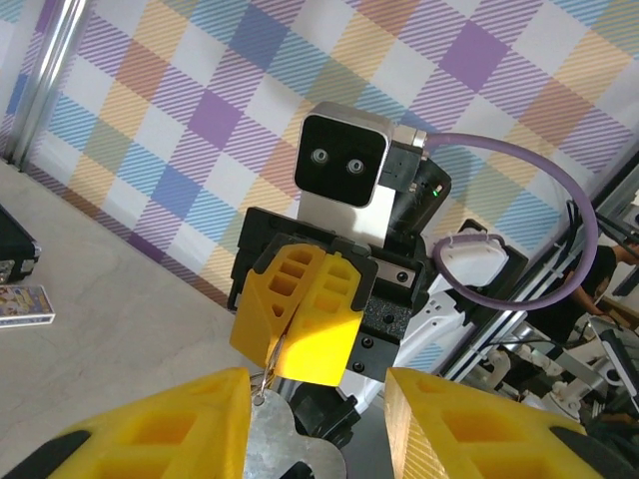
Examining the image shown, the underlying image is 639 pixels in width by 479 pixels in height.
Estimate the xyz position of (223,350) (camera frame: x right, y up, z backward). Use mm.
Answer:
(-159, -193, -686)

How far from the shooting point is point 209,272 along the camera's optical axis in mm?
866

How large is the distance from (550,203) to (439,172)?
0.580 meters

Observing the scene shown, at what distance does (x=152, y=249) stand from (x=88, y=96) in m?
0.346

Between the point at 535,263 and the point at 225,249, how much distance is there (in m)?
0.627

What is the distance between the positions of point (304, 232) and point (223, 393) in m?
0.136

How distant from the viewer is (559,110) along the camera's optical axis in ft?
2.266

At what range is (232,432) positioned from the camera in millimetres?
76

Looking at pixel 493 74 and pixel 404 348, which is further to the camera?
pixel 493 74

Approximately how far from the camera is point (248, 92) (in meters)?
0.760

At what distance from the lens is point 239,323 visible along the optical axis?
15.9 cm

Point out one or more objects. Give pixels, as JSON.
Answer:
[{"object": "flat silvery key", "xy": [285, 454]}]

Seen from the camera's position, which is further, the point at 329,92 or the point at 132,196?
the point at 132,196

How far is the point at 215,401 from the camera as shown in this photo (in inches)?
2.92

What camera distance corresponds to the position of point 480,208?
0.749 m

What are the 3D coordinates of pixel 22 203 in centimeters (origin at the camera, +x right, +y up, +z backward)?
(-53.0, 6.9, -70.5)

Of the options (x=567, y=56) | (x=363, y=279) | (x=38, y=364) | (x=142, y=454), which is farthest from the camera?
(x=567, y=56)

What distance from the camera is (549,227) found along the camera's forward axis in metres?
0.740
